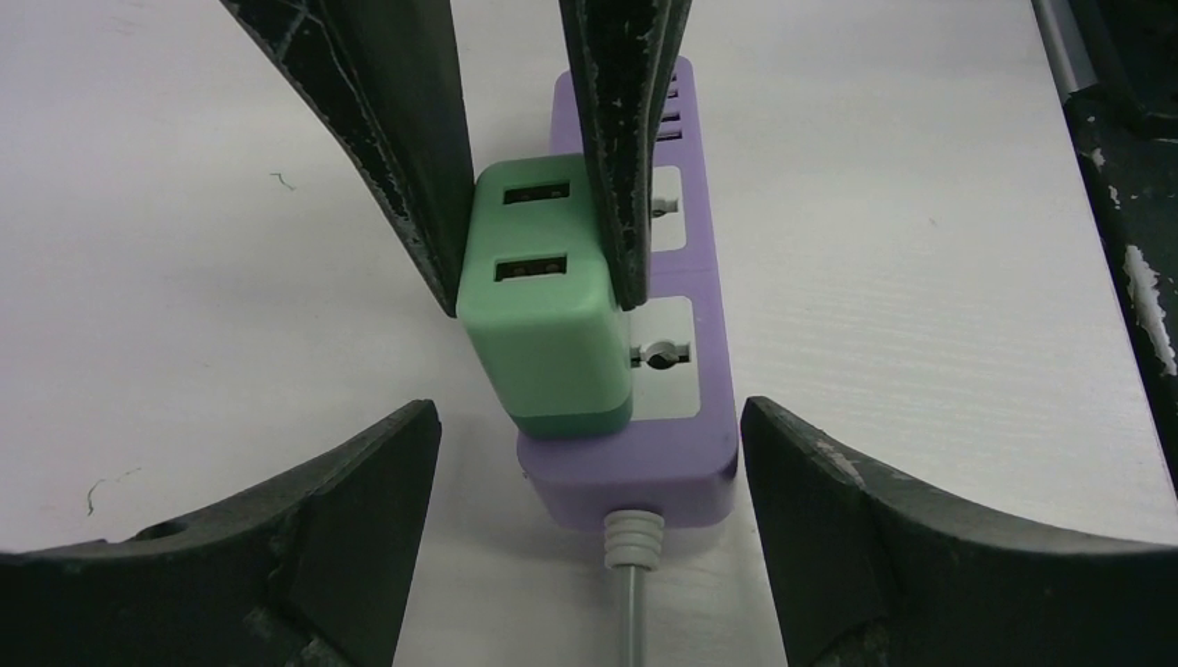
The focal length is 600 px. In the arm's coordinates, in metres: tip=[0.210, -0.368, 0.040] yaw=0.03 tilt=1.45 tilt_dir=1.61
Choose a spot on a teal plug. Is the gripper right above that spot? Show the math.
Teal plug: pixel (542, 318)
Going straight down, the gripper lands at: (590, 410)
Gap right in the picture: about 0.001 m
Gap up in the picture: about -0.011 m (measured parallel to the ground, though from here the point appears above the landing spot)
Picture right, in the arm's axes = (cos(yaw), sin(yaw)) = (cos(0.03), sin(0.03)) = (1.000, 0.030)
Picture up, in the arm's axes = (-sin(yaw), cos(yaw)) = (-0.030, 1.000)
Move = gap right * picture right + gap up * picture up = 0.001 * (1.000, 0.030) + (-0.011) * (-0.030, 1.000) = (0.001, -0.011) m
New position = tip + move = (0.210, -0.368) + (0.001, -0.011) = (0.211, -0.379) m
Length of the move = sqrt(0.001^2 + (-0.011)^2) = 0.011 m
Lined up (within 0.02 m)? 0.011 < 0.02, so yes
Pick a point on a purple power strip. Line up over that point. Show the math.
Purple power strip: pixel (656, 468)
Going straight down, the gripper lands at: (590, 410)
Gap right in the picture: about 0.015 m
Gap up in the picture: about -0.020 m
Picture right, in the arm's axes = (cos(yaw), sin(yaw)) = (cos(0.03), sin(0.03)) = (1.000, 0.030)
Picture up, in the arm's axes = (-sin(yaw), cos(yaw)) = (-0.030, 1.000)
Move = gap right * picture right + gap up * picture up = 0.015 * (1.000, 0.030) + (-0.020) * (-0.030, 1.000) = (0.016, -0.020) m
New position = tip + move = (0.210, -0.368) + (0.016, -0.020) = (0.226, -0.388) m
Length of the move = sqrt(0.016^2 + (-0.020)^2) = 0.026 m
Lined up to begin with (within 0.02 m)? 0.026 >= 0.02, so no
